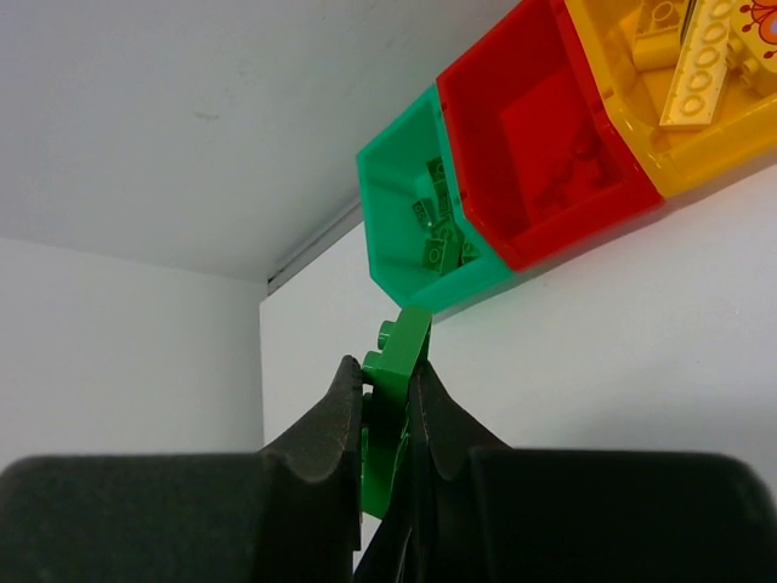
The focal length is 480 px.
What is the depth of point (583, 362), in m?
0.36
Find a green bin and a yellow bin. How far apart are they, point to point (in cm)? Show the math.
Green bin: at (407, 226), depth: about 49.6 cm
Yellow bin: at (719, 148), depth: about 27.6 cm
Offset in the image plane: about 17.8 cm
Depth offset = 49.6 - 27.6 = 22.0 cm
Straight-line distance = sqrt(offset in the image plane^2 + depth offset^2) = sqrt(17.8^2 + 22.0^2) = 28.3 cm
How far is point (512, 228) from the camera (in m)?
0.39
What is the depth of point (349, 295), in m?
0.61
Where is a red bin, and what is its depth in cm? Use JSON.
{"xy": [546, 146], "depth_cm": 41.1}
